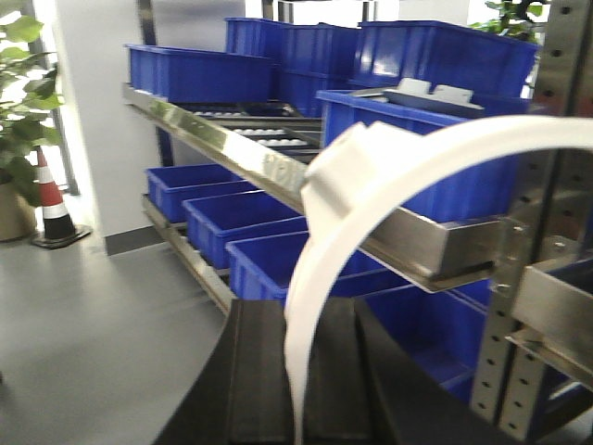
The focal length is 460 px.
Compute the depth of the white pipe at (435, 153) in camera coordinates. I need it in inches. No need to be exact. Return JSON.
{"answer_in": 3}
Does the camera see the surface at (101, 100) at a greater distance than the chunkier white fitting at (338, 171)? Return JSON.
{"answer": true}
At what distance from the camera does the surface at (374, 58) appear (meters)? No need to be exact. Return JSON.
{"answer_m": 1.11}
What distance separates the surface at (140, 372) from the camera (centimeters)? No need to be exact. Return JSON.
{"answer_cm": 174}
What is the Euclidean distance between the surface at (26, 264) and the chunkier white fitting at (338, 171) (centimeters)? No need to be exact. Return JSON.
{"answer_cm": 282}
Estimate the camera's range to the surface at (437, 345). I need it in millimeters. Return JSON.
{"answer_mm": 1414}
